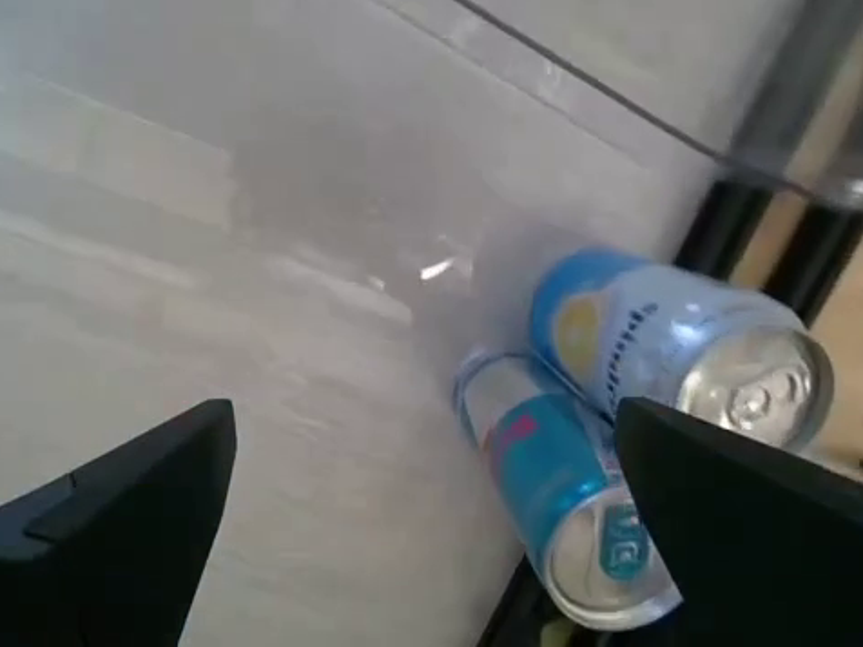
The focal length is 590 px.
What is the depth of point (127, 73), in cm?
25.8
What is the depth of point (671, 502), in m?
0.09
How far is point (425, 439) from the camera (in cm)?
32.4
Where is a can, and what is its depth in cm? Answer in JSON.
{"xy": [678, 339], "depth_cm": 19.3}
